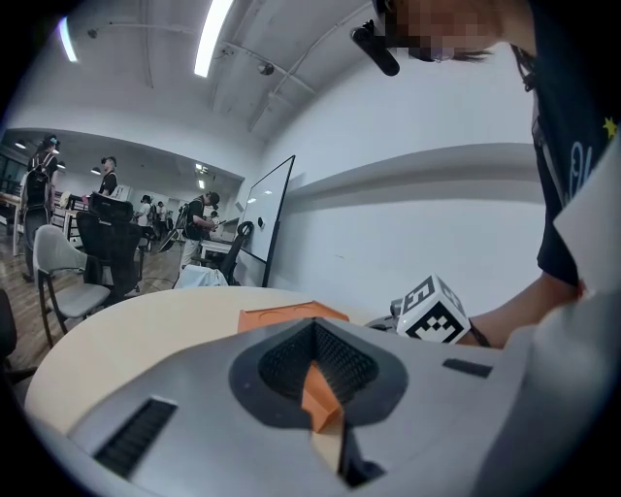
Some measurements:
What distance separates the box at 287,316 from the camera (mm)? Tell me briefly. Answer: 341 millimeters.
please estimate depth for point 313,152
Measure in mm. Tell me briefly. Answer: Roughly 1157 millimeters.
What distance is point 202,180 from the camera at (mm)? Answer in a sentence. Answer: It's roughly 4203 millimeters from the lens.
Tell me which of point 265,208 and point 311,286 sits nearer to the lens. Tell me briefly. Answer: Point 311,286.
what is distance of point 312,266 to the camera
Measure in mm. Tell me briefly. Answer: About 1132 millimeters.
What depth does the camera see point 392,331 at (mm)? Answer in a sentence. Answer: It's roughly 176 millimeters from the lens.
